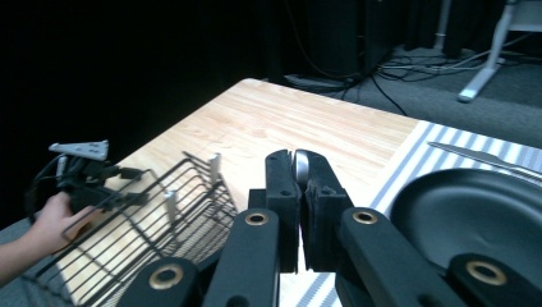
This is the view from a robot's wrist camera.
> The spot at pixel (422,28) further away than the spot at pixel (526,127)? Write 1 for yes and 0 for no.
1
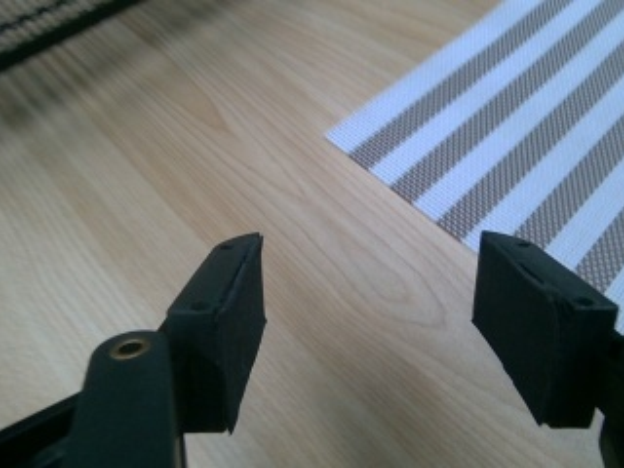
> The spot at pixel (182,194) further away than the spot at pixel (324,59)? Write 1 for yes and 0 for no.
0
